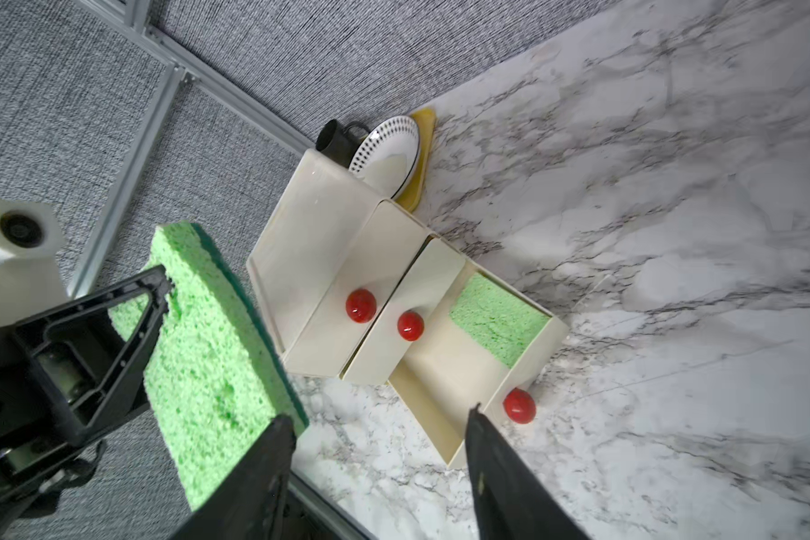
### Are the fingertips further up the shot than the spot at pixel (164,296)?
no

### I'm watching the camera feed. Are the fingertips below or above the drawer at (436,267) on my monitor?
below

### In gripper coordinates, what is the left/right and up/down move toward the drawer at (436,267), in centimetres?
6.0 cm right, then 6.4 cm down

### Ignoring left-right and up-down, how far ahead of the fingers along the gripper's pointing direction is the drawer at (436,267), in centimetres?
23.1 cm

